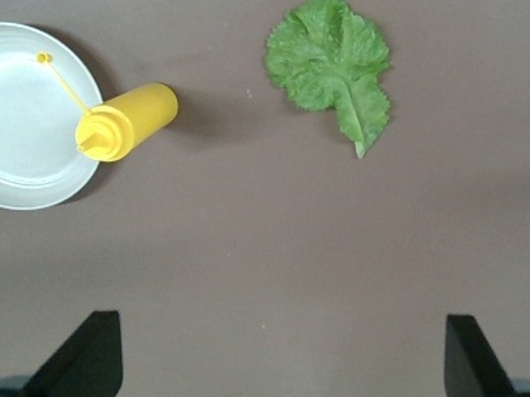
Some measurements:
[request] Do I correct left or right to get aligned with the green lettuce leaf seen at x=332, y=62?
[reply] right
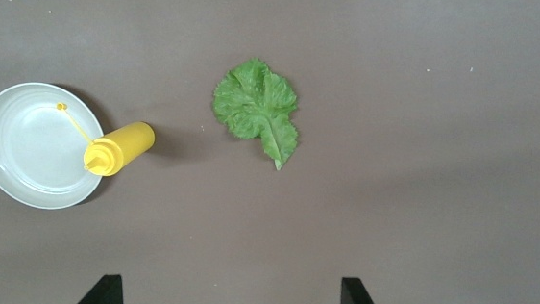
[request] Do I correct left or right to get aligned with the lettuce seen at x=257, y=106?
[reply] right
